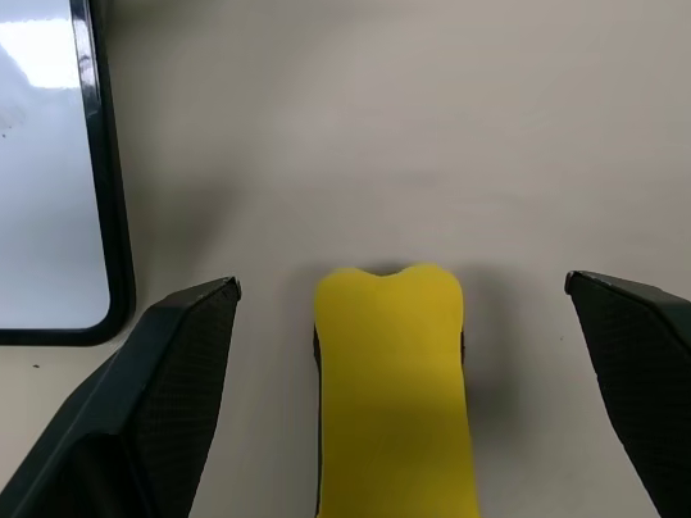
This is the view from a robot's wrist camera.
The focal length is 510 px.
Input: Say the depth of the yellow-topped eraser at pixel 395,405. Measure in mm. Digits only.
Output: 98
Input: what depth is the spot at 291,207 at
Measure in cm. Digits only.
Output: 12.8
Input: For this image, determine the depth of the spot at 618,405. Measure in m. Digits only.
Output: 0.085
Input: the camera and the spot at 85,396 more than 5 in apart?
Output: Nope
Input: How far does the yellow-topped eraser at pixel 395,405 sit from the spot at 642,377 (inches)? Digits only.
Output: 1.7
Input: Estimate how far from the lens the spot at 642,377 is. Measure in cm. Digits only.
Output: 7.7
